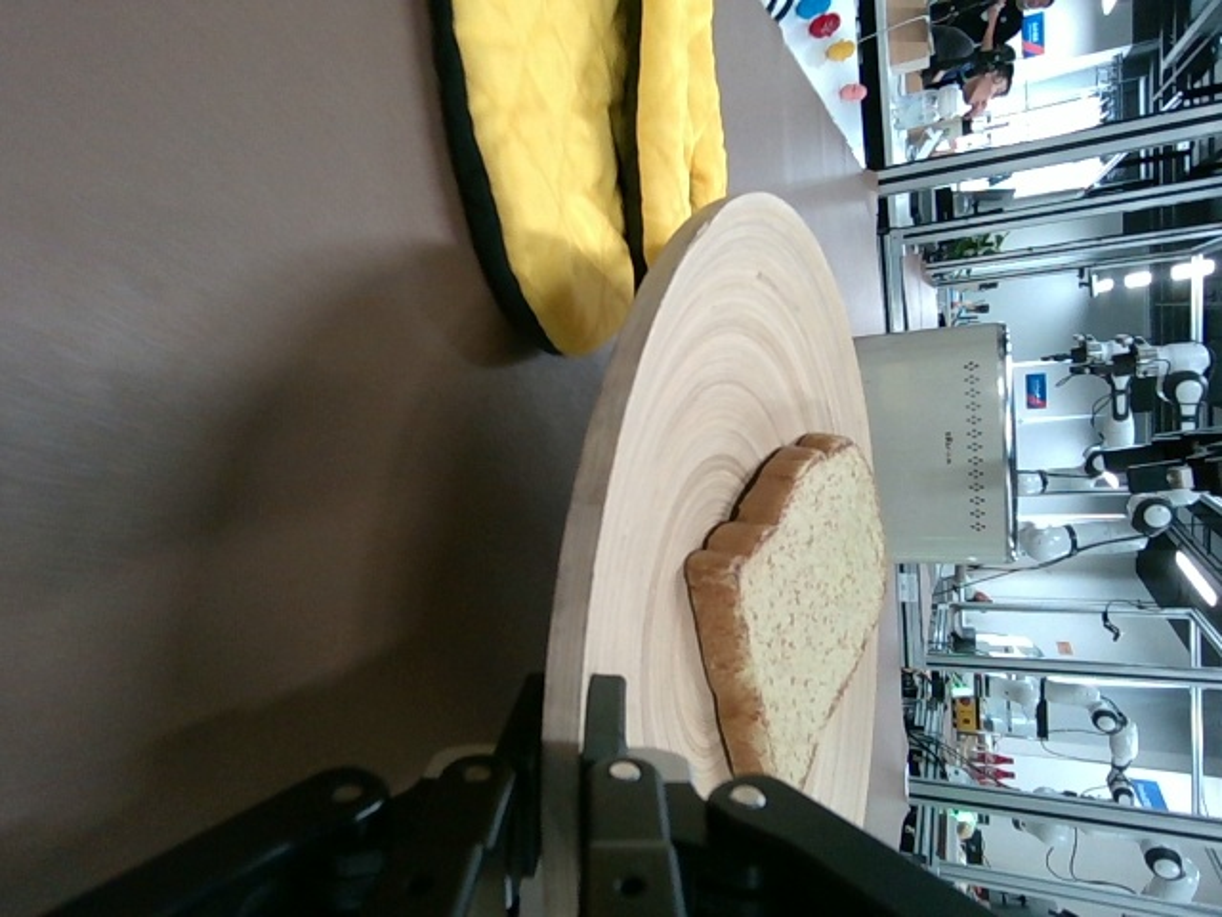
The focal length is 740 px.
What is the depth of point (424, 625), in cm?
20.6
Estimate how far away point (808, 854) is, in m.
0.097
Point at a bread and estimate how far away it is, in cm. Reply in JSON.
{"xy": [787, 581], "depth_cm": 27.2}
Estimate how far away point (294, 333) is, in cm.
17.0
